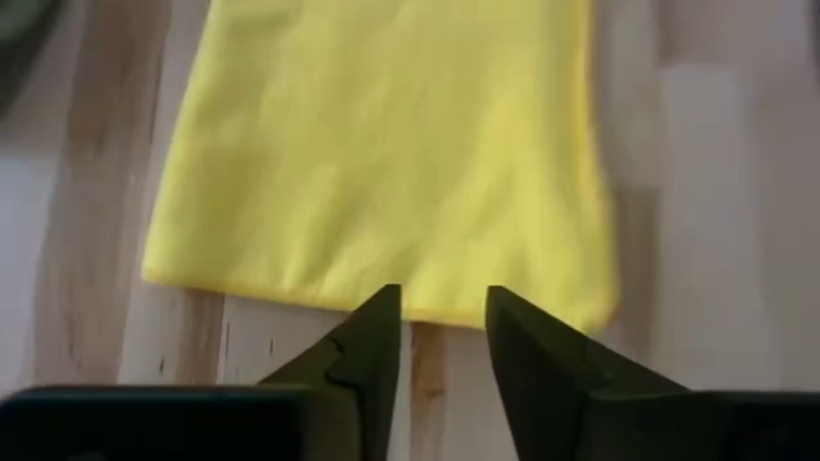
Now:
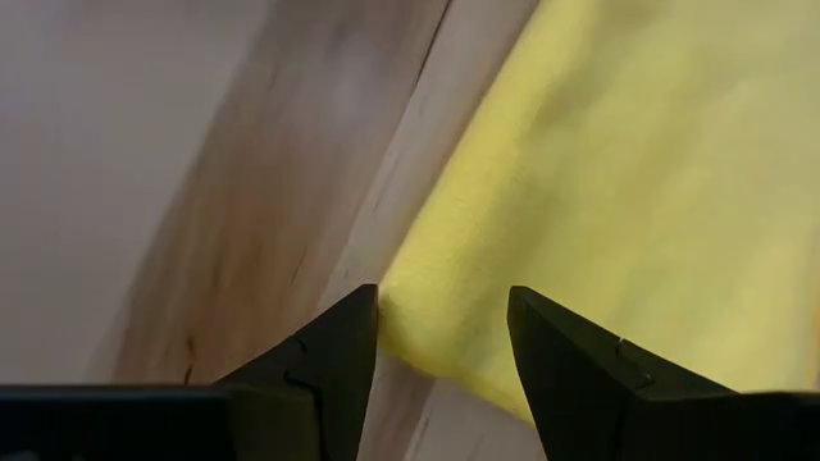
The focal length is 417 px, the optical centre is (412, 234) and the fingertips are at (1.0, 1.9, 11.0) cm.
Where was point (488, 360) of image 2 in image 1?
[234, 268]
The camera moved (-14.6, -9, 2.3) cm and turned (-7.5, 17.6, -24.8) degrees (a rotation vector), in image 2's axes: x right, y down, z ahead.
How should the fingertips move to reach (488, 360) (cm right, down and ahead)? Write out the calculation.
Match in image 1: (234, 268)
Lens distortion: small
With the camera's turn undone = (234, 268) rotated by (7.5, -17.6, 24.8) degrees = (70, 89)
Parallax in x = 70 − 488 = -418 px
Pixels from centre = 70 − 412 = -342 px
Depth = (focal length × move right − pixels from centre × move ahead) / parallax = (417 × (-14.6) − (-342) × 2.3) / (-418) = (-6088.2 − (-786.6)) / (-418) = -5301.6 / (-418) = 12.7 cm
Right of the camera = (x − centre x) × depth / focal length = (488 − 412) × 12.7 / 417 = 2.3 cm
Down from the camera = (y − centre y) × depth / focal length = (360 − 234) × 12.7 / 417 = 3.8 cm
From the fingertips = (right, down, depth) − fingertips = (2.3, 3.8, 12.7) − (1.0, 1.9, 11.0) = (1.3, 1.9, 1.7) cm
Between the fingers? no
